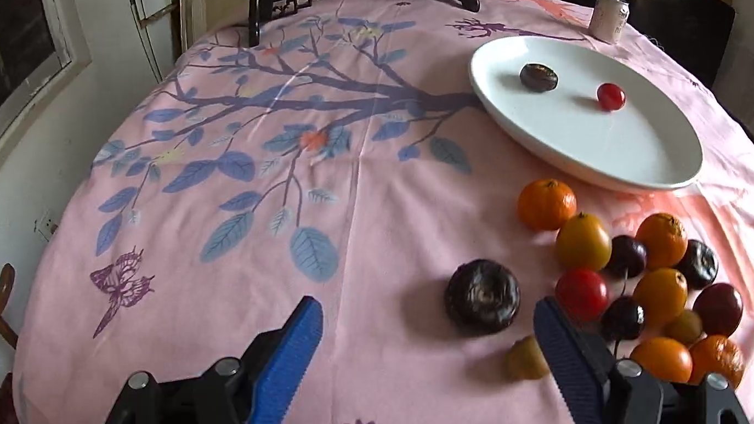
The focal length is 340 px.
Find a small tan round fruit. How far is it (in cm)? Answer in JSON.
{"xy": [525, 361], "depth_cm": 14.3}
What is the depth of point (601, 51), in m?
0.450
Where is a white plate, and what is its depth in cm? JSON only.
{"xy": [644, 145], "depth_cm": 28.6}
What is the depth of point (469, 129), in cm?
28.0
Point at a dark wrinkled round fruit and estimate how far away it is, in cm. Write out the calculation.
Pixel: (482, 294)
Edge pixels: (450, 280), (516, 313)
Size in pixels = √((516 - 450)² + (313 - 280)²) = 74 px
True size ≈ 3.8 cm
Depth = focal length × true size / size in pixels = 340 × 3.8 / 74 = 17.5 cm
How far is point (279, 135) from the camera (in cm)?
26.3
